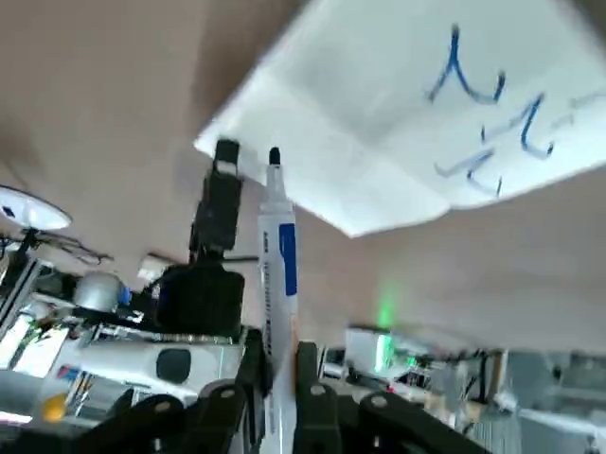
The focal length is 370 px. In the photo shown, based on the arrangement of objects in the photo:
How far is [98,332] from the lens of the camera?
259 millimetres

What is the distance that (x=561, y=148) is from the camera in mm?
246

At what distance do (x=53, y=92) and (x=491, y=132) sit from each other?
386mm

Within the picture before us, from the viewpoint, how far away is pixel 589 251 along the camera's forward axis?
0.367m

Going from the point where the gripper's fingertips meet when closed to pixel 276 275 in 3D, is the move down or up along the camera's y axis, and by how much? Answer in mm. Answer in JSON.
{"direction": "up", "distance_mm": 38}

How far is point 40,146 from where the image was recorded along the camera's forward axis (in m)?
0.464

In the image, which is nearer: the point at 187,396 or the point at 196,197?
the point at 187,396

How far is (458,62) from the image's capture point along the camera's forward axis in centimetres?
20.7

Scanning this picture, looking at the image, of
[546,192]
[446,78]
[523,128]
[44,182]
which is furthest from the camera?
[44,182]

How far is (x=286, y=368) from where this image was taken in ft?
0.447

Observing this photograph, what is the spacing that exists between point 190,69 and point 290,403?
24.4cm

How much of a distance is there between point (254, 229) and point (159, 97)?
256 mm

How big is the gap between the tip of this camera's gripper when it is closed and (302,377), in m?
0.039

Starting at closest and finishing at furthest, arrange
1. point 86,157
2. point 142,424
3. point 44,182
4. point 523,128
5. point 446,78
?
point 142,424
point 446,78
point 523,128
point 86,157
point 44,182

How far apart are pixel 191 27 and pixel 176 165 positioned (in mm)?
204

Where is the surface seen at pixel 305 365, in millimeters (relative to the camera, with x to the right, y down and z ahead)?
(0, 47, 126)

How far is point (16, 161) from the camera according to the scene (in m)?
0.531

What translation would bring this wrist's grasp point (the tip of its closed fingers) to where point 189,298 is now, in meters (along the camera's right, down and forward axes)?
(-0.082, 0.001, 0.134)

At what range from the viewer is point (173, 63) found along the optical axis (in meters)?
0.273

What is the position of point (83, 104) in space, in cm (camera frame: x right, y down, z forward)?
(-21.5, -12.1, 35.4)

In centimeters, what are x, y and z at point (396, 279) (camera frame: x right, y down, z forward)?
(14.7, 8.1, 58.5)

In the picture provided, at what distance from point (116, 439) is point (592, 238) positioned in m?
0.415

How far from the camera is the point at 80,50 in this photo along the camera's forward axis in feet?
0.935

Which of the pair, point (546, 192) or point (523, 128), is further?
point (546, 192)

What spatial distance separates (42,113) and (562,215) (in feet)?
1.731

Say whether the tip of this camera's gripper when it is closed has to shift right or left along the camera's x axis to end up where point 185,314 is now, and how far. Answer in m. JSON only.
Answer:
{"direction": "left", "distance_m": 0.084}

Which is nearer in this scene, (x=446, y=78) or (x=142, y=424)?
(x=142, y=424)
